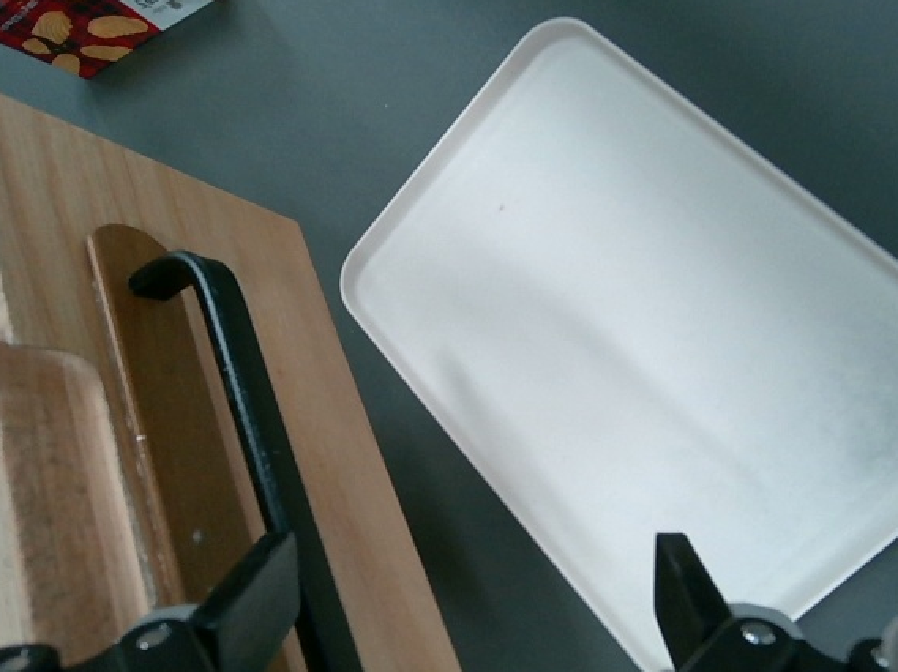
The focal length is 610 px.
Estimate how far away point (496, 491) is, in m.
0.417
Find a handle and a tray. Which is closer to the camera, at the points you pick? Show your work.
Handle: pixel (250, 399), depth ≈ 21.5 cm
Tray: pixel (674, 319), depth ≈ 38.1 cm
Depths: 21.5 < 38.1
Closer: handle
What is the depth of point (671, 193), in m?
0.386
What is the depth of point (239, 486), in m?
0.230
